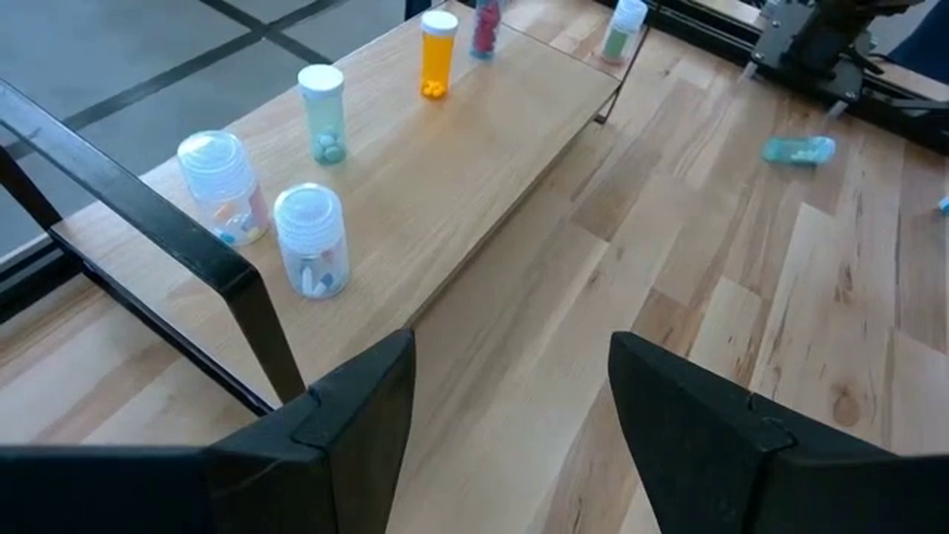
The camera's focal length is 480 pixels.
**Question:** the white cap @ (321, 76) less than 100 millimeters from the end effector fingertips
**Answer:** no

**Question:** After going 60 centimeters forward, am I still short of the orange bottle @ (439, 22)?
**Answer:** no

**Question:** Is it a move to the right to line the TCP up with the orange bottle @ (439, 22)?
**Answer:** no

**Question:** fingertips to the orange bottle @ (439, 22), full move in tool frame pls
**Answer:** left by 39 millimeters, up by 106 millimeters and forward by 288 millimeters

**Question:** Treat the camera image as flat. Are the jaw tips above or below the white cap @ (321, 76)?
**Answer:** below

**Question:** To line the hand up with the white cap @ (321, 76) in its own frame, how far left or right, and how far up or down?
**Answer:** left by 105 millimeters and up by 67 millimeters

